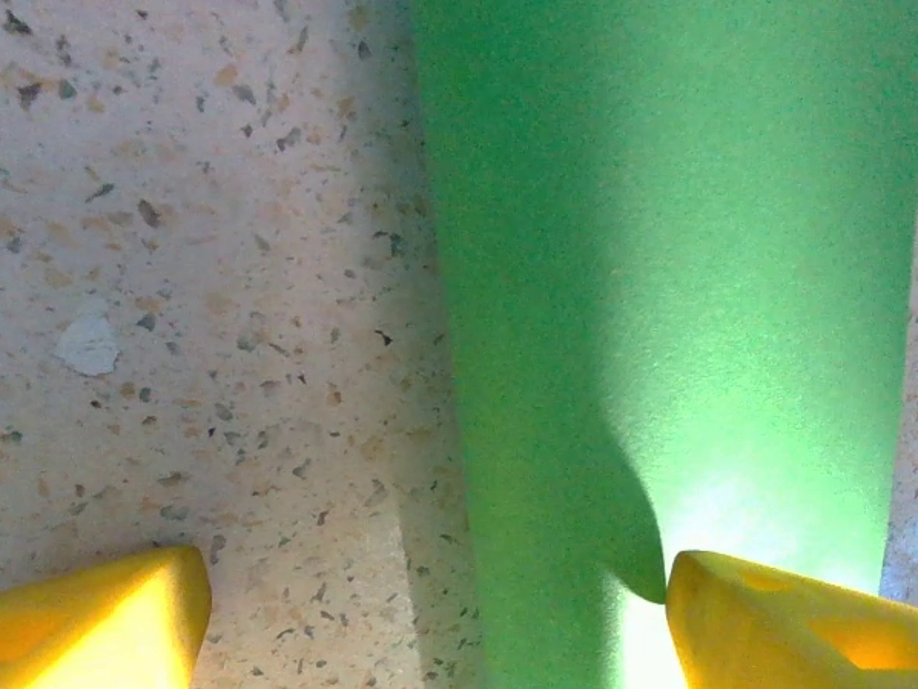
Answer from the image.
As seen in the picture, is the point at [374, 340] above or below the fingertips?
above
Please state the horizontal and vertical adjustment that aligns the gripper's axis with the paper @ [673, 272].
right by 36 millimeters, up by 44 millimeters
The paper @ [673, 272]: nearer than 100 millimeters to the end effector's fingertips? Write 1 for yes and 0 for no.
1
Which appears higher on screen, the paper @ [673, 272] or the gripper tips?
the paper @ [673, 272]
